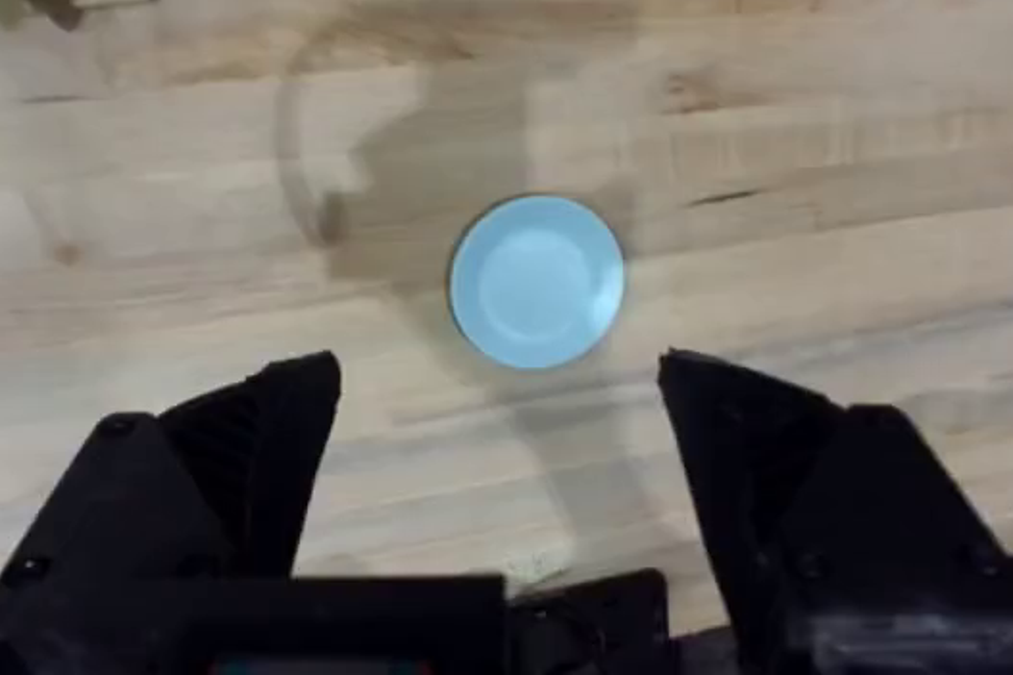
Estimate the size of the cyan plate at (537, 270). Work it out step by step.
Actual size ≈ 11.4 cm
Opposite edges: (450, 282), (623, 282)
Size in pixels = 623 - 450 = 173 px
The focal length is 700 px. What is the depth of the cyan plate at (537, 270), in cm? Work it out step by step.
Depth = focal length × actual size / size in pixels = 700 × 11.4 / 173 = 46.1 cm
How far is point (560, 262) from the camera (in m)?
0.45
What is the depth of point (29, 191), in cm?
38.9
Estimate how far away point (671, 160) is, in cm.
45.7
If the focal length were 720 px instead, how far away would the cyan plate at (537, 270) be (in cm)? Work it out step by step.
Depth = focal length × actual size / size in pixels = 720 × 11.4 / 173 = 47.4 cm
